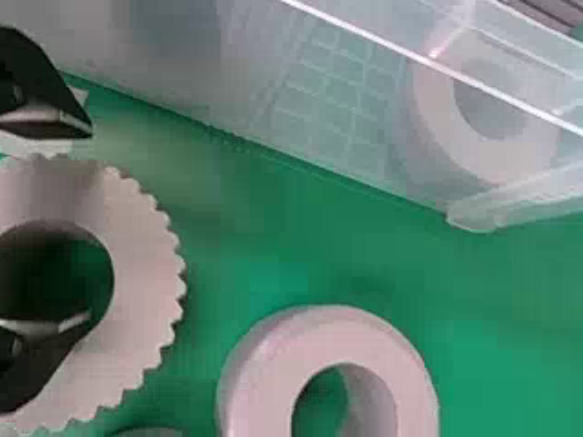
the spot at (70, 102) depth (from camera) = 135 millimeters
the spot at (354, 292) range from camera = 238 millimeters
measured distance the spot at (354, 292) to the spot at (305, 272) = 33 millimeters
camera range to the spot at (578, 153) = 166 millimeters
the spot at (305, 272) camera distance = 231 millimeters
the spot at (536, 217) camera depth = 229 millimeters
farther of the spot at (124, 315) and the spot at (409, 235) = the spot at (409, 235)
